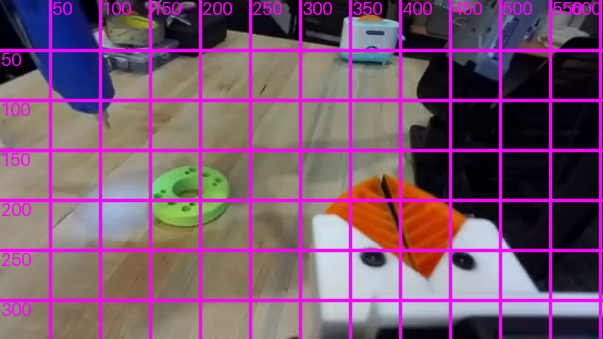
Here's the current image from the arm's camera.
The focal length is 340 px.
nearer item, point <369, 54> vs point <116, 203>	Point <116, 203>
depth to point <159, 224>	36.6 centimetres
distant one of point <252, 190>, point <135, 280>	Point <252, 190>
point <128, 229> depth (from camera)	35.8 centimetres
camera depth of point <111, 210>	37.7 centimetres
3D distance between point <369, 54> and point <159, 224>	63.4 centimetres
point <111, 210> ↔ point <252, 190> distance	15.7 centimetres
